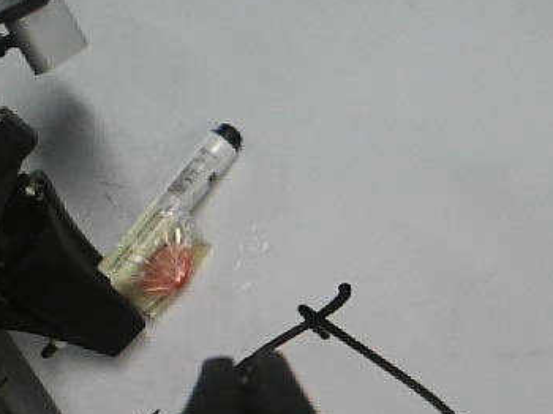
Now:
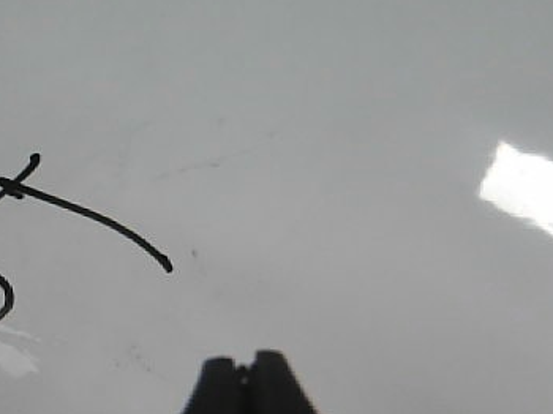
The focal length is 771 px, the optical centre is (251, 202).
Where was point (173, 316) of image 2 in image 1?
out of view
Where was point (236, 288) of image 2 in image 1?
out of view
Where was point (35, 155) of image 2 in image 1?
[345, 286]
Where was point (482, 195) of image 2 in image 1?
out of view
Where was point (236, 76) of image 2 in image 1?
out of view
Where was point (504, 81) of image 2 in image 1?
out of view
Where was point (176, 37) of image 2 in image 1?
[542, 158]
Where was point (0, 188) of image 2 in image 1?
[302, 319]
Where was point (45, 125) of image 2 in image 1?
[359, 248]
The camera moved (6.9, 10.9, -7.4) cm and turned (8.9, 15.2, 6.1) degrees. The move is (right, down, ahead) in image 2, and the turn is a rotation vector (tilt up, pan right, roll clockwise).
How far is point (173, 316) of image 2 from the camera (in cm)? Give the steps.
Match in image 1: out of view, so can't triangulate
Depth ≈ 34.4 cm
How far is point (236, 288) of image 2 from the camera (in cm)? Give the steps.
Match in image 1: out of view, so can't triangulate
Depth ≈ 34.2 cm
